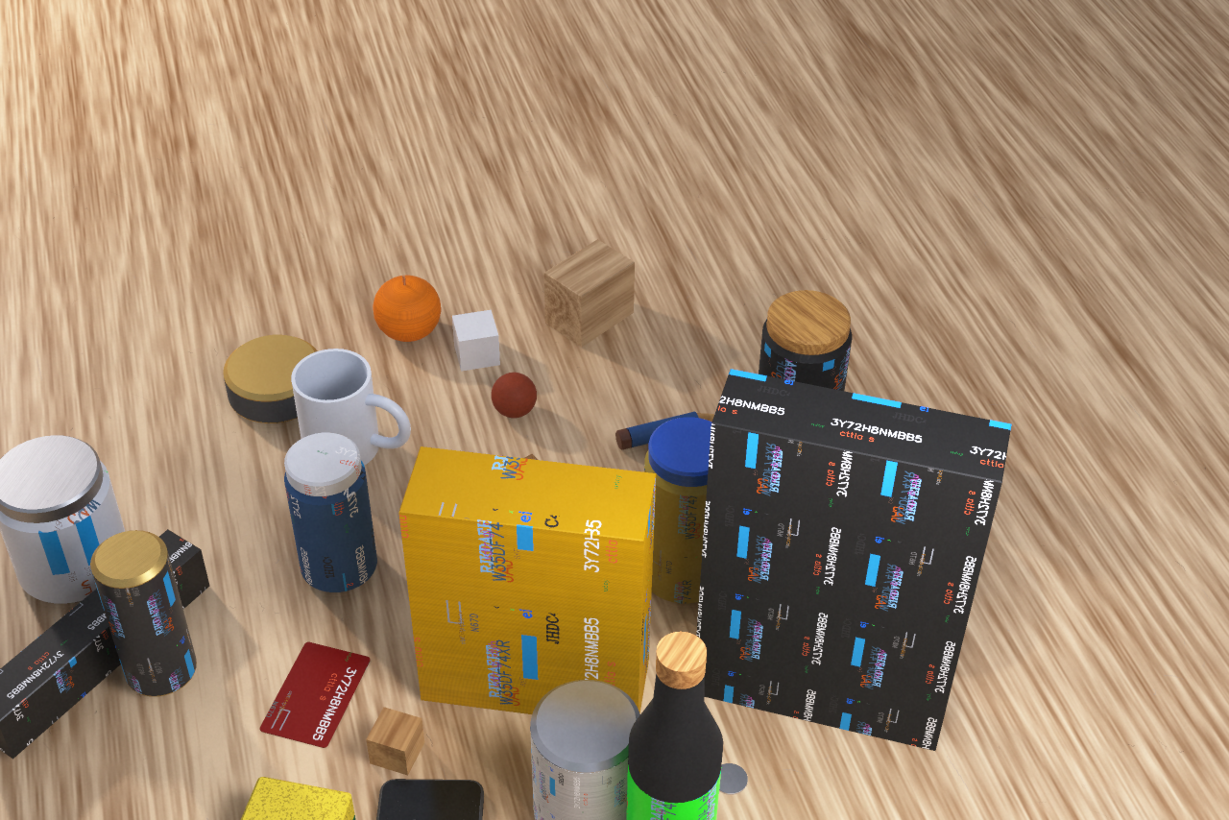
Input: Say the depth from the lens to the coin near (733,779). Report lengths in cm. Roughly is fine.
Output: 121 centimeters
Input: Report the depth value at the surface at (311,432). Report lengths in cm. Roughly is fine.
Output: 140 centimeters
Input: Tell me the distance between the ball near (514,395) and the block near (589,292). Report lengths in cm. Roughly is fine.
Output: 13 centimeters
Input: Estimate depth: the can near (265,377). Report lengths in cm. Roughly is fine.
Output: 146 centimeters
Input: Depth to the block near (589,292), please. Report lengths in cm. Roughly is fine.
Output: 150 centimeters
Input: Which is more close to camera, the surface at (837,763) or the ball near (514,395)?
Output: the surface at (837,763)
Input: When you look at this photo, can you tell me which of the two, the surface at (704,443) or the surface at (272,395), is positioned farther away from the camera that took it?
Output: the surface at (272,395)
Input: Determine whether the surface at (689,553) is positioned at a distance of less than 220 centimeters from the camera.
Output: yes
